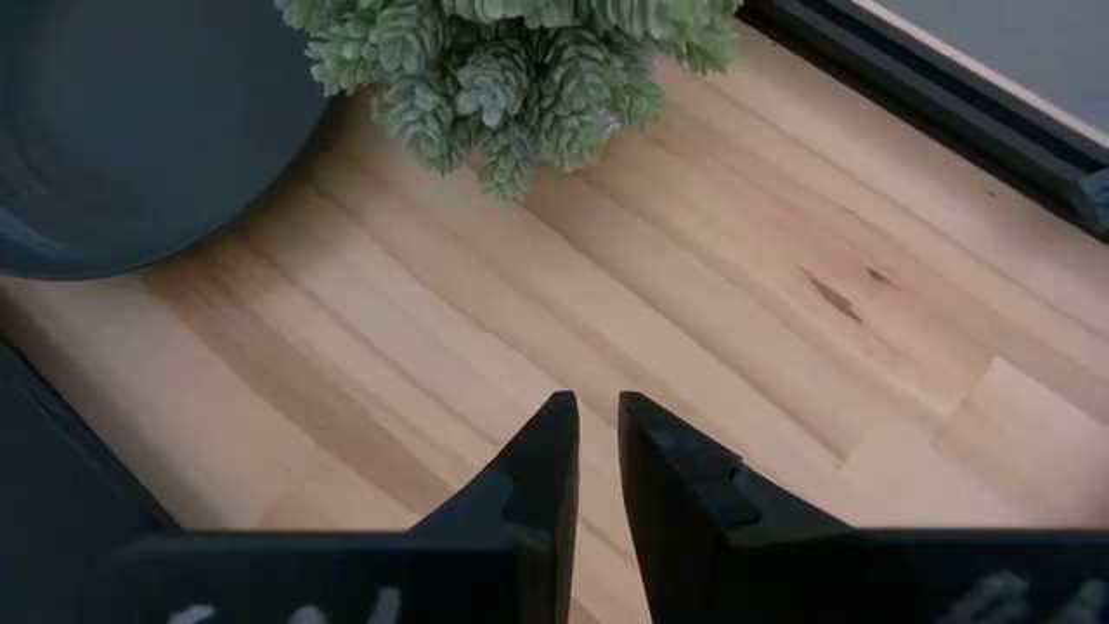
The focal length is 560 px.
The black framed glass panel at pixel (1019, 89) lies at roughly 24.6 centimetres from the camera.
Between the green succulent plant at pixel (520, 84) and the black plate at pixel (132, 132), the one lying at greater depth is the black plate.
